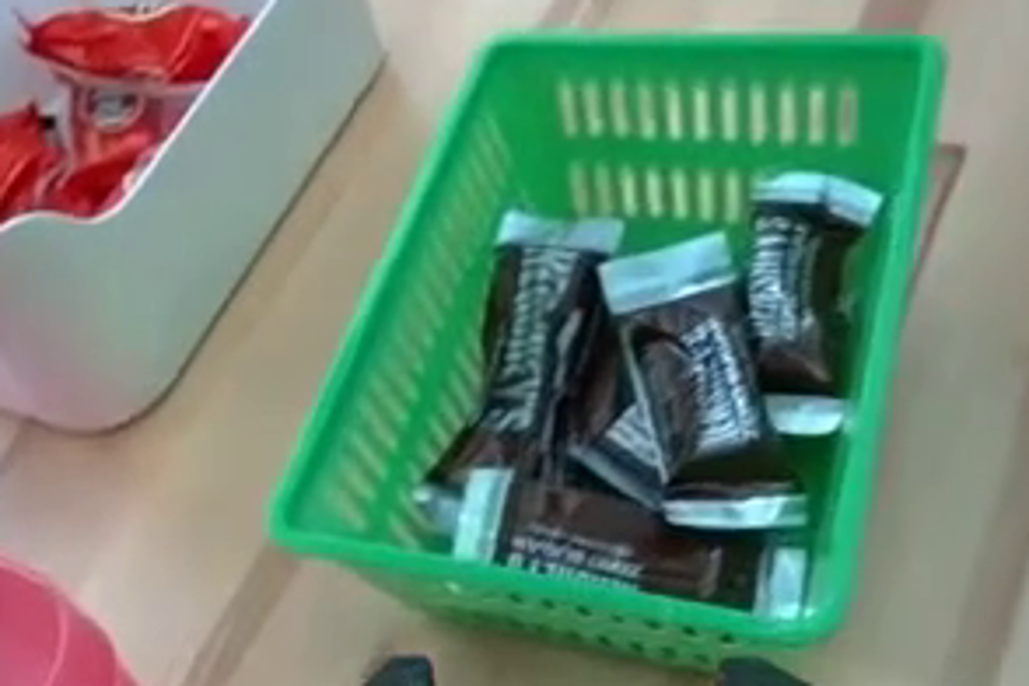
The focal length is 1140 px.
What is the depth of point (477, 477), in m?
0.260
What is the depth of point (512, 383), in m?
0.270
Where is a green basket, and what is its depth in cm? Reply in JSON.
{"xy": [631, 127], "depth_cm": 29.2}
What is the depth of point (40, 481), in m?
0.329
